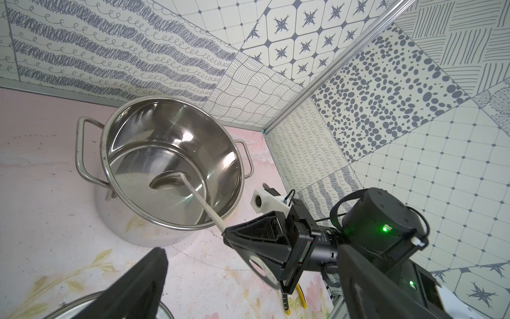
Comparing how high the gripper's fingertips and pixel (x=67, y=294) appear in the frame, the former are higher.
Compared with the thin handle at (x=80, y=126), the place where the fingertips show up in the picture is lower.
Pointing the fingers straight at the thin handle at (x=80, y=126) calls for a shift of 232 mm left and 11 mm up.
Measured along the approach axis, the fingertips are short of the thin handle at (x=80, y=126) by 170 mm.
